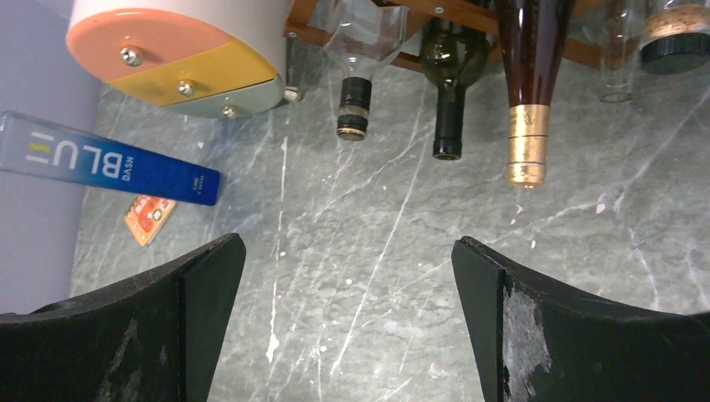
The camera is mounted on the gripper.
Moving straight at a fixed speed, which of the black cap at (676,54) or the dark green bottle at (455,54) would take the camera more seconds to touch? Answer: the dark green bottle
Measuring horizontal pixel position from the image's left edge, is the dark green bottle at (455,54) nearer to that edge than the black cap at (676,54)? Answer: yes
If the black cap at (676,54) were pushed to the left in the image, would it end up nearer the photo's centre? Answer: yes
Which way, right or left, would I slide the gripper in a photo edit to move it away from the dark green bottle at (455,54)? Answer: left
A time-of-flight sensor at the camera times light round trips. Which gives the longer round trip: the dark green bottle at (455,54) or the black cap at (676,54)? Answer: the dark green bottle
